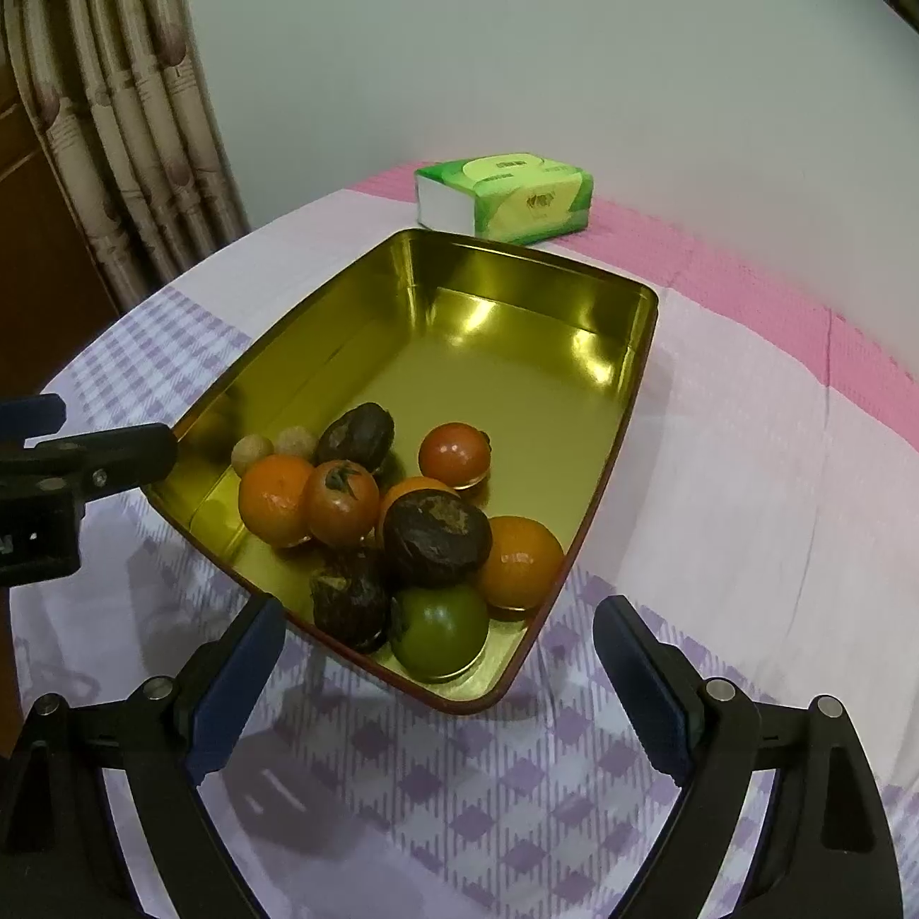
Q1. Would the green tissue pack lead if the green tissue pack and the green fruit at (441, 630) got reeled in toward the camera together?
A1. no

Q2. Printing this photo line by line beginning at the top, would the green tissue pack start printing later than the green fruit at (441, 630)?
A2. no

